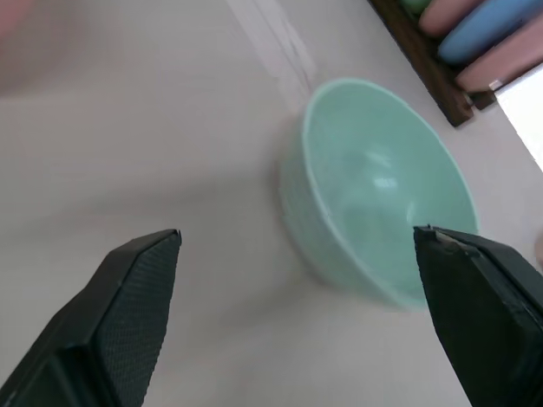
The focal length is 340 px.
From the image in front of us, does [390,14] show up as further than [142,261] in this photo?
Yes

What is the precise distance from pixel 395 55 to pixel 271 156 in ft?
0.915

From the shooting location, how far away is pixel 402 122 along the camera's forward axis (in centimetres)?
23.0

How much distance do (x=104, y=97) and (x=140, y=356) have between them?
147mm

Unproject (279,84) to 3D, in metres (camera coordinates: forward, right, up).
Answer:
(0.262, 0.006, 0.092)

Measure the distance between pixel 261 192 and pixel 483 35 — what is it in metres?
0.296

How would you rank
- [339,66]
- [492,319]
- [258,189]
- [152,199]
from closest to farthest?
[492,319] < [152,199] < [258,189] < [339,66]

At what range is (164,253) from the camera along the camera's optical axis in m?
0.089

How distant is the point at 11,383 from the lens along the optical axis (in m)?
0.055

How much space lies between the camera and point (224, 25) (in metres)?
0.253

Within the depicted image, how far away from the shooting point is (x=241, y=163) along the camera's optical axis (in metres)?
0.208

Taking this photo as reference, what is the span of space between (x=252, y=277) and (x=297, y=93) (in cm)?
15.8

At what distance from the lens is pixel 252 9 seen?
28.3 cm

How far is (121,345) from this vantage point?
6.4 centimetres

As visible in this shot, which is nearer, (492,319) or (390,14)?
(492,319)

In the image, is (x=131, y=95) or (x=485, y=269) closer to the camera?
(x=485, y=269)

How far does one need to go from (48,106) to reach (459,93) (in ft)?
1.286

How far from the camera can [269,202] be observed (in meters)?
0.207

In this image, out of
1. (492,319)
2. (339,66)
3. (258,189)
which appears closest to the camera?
(492,319)

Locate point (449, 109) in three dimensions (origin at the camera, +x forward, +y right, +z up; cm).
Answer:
(38.5, 20.2, 10.7)

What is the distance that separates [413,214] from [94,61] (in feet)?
0.712

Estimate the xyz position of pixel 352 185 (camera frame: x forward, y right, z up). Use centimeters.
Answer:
(24.4, 5.8, 1.3)

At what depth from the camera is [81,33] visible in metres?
0.181
